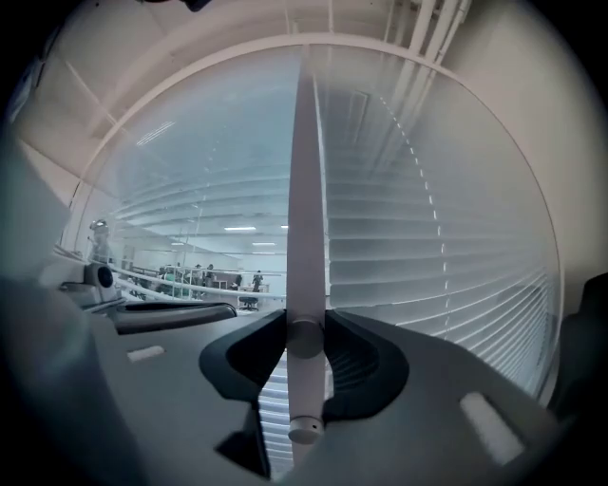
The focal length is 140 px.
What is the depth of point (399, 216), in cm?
15.6
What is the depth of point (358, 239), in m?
0.15
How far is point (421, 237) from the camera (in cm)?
14.8
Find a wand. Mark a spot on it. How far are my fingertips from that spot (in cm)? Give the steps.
Where the fingertips would meet: at (296, 306), depth ≈ 10.7 cm
Wand: at (306, 191), depth ≈ 12.4 cm
Ahead = object depth − fingertip depth = 12.4 − 10.7 = 1.7 cm
Right of the fingertips ≈ 0.8 cm
Down from the fingertips ≈ -9.6 cm
Distance = √(ahead² + right² + down²) = √(1.7² + 0.8² + (-9.6)²) = 9.8 cm
